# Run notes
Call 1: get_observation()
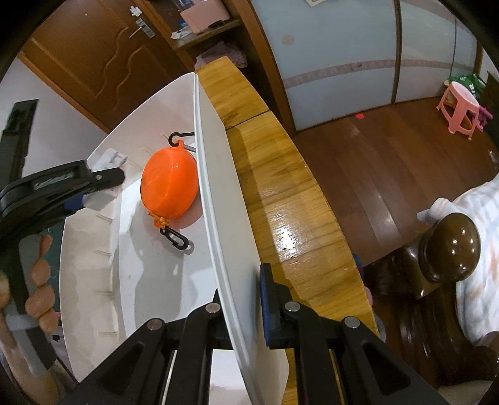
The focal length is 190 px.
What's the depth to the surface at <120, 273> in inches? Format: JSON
{"estimate_in": 8.2}
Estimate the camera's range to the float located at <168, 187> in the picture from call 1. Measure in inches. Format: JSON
{"estimate_in": 6.3}
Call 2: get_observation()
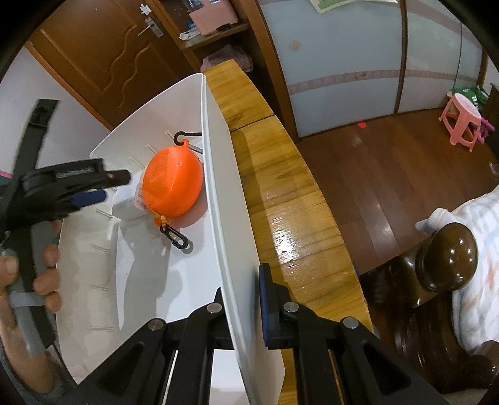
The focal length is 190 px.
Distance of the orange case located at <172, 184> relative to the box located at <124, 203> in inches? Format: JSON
{"estimate_in": 4.3}
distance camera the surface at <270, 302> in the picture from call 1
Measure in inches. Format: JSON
{"estimate_in": 3.2}
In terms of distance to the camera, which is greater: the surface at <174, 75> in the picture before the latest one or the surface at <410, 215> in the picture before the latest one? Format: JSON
{"estimate": "surface at <174, 75> in the picture before the latest one"}
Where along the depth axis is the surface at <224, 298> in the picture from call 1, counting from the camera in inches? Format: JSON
{"estimate_in": 2.6}
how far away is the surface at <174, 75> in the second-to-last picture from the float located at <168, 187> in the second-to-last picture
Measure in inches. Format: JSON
{"estimate_in": 52.7}
